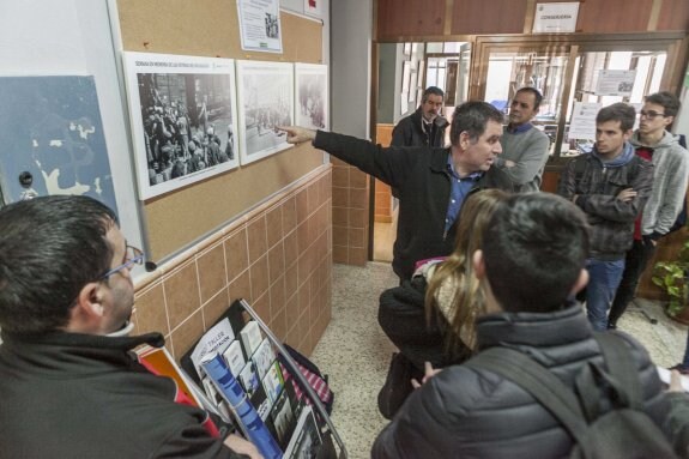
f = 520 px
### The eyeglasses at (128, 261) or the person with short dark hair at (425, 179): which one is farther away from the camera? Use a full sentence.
Comparing the eyeglasses at (128, 261) with the person with short dark hair at (425, 179), the object at greater depth is the person with short dark hair.

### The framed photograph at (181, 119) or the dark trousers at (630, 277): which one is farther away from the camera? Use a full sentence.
Comparing the framed photograph at (181, 119) with the dark trousers at (630, 277), the object at greater depth is the dark trousers.

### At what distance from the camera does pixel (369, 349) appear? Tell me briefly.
Pixel (369, 349) lies at roughly 357.0 centimetres from the camera.

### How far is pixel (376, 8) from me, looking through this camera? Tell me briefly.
The camera sees pixel (376, 8) at a depth of 415.0 centimetres.

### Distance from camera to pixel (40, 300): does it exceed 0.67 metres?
Yes

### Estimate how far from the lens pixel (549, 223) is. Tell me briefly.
The distance from the camera to pixel (549, 223) is 126.3 centimetres.

